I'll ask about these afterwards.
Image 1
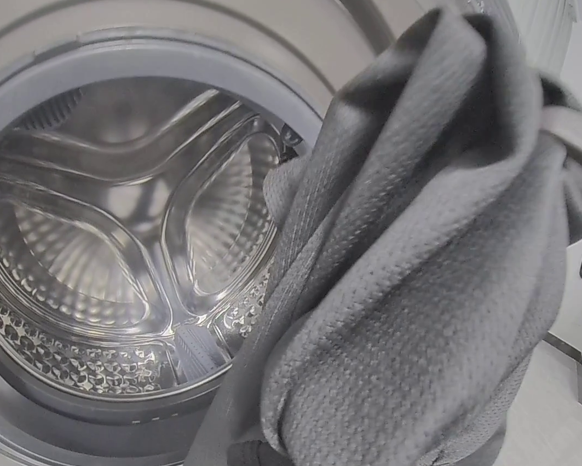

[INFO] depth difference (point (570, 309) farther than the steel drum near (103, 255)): 114.9 cm
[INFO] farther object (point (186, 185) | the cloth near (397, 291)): Point (186, 185)
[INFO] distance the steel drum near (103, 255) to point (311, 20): 42.0 cm
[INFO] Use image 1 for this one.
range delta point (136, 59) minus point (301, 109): -4.9 cm
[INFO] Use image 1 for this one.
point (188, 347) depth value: 44.4 cm
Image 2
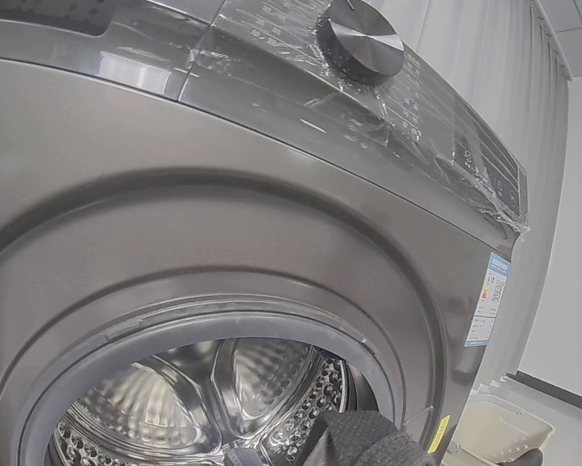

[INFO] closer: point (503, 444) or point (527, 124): Point (503, 444)
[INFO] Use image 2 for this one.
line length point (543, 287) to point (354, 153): 248.0 cm
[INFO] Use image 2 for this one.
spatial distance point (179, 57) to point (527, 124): 197.5 cm
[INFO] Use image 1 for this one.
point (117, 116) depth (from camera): 35.1 cm
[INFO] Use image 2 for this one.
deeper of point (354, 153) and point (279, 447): Point (279, 447)
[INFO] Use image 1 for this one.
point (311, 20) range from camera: 14.4 cm
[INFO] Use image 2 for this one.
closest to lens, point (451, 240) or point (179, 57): Point (179, 57)
